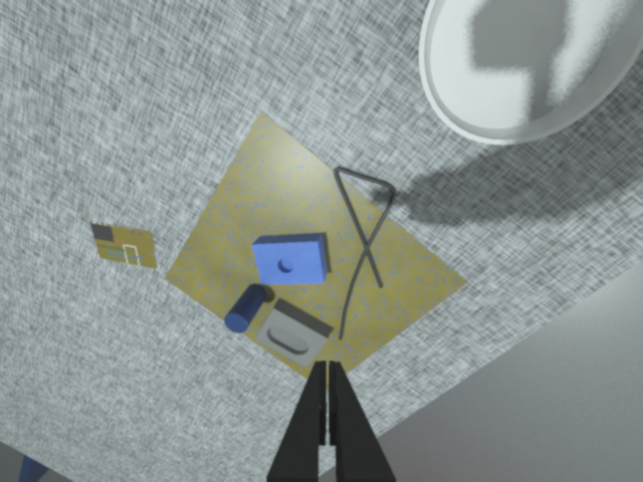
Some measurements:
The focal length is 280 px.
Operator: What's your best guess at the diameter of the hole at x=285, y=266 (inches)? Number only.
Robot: 0.7
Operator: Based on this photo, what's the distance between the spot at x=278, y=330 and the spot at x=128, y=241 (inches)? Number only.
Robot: 8.8
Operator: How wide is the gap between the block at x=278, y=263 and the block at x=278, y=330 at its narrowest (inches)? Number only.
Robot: 1.3
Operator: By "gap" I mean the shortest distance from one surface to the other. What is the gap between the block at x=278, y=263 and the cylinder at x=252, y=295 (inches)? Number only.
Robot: 0.8
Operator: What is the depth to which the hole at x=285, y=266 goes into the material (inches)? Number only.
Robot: 0.3
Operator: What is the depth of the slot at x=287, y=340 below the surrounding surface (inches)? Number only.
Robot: 0.3
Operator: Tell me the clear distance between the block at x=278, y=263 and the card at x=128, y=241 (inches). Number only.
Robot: 5.6
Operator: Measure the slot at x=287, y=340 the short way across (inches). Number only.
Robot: 1.2
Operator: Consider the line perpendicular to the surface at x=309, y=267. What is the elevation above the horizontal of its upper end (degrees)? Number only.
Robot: 90
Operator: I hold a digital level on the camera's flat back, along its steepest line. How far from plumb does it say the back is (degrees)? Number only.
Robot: 64
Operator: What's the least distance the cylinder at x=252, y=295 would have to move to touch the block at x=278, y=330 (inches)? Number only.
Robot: 0.5
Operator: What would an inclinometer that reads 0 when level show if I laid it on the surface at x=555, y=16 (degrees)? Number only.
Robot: 0
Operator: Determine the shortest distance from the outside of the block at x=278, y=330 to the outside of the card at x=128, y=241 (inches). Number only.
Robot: 6.1
